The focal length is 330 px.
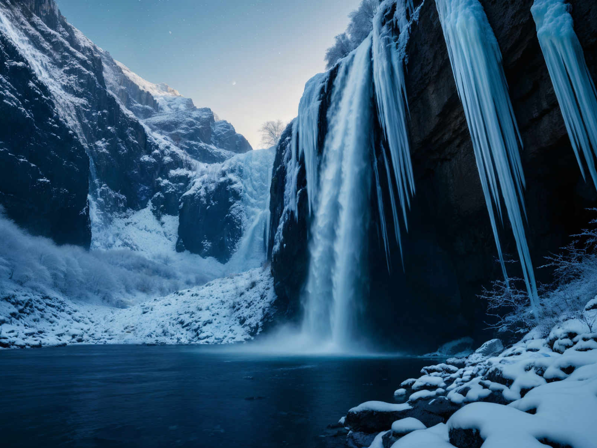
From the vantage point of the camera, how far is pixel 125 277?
49154 millimetres

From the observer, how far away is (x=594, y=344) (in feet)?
15.1

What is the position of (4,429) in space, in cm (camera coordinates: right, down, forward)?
(-434, 304, 442)

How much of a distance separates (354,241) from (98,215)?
6130 centimetres

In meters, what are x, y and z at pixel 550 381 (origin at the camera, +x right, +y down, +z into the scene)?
(2.92, 1.86, 4.19)

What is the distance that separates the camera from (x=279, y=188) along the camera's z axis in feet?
102

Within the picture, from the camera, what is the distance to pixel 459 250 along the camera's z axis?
55.9 ft

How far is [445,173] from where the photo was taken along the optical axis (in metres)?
16.3

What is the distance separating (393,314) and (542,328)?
12470mm

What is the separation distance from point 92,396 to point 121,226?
69453mm

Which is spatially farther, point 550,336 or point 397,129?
point 397,129

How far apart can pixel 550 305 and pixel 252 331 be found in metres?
23.0

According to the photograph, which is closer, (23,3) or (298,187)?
(298,187)

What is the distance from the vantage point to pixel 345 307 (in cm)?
2047

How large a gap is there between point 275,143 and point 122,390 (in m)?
50.5

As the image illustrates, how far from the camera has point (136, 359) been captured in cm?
1503

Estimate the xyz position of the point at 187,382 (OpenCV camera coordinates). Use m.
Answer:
(-3.17, 4.52, 9.07)

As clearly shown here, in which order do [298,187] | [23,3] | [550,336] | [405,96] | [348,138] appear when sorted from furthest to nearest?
[23,3], [298,187], [348,138], [405,96], [550,336]

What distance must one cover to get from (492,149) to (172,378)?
12.9 meters

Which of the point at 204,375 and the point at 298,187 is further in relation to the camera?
the point at 298,187

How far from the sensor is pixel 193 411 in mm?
6041

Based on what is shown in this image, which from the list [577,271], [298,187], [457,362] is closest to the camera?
[577,271]

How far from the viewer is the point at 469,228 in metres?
16.2
